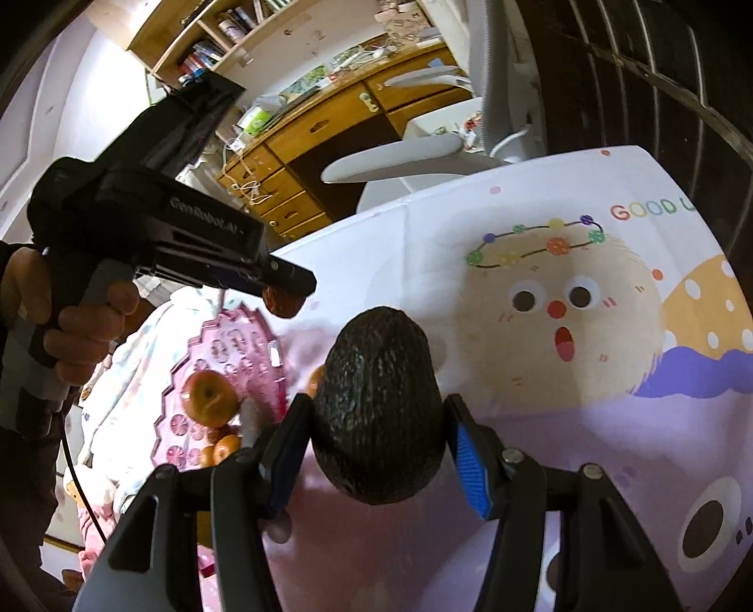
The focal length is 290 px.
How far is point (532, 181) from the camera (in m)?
0.24
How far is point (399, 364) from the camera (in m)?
0.09
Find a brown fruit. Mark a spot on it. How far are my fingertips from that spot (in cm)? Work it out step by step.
Where the fingertips would meet: pixel (380, 403), depth ≈ 12.9 cm
Brown fruit: pixel (282, 303), depth ≈ 18.4 cm
Ahead = object depth − fingertip depth = 18.4 − 12.9 = 5.5 cm
Right of the fingertips ≈ -6.5 cm
Down from the fingertips ≈ -5.0 cm
Distance = √(ahead² + right² + down²) = √(5.5² + (-6.5)² + (-5.0)²) = 9.9 cm
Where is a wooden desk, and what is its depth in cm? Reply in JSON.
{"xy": [300, 156], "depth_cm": 105.8}
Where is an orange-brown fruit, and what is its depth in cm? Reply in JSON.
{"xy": [210, 398], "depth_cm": 25.5}
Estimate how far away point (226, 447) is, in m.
0.23
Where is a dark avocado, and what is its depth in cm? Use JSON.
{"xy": [379, 405], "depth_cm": 9.1}
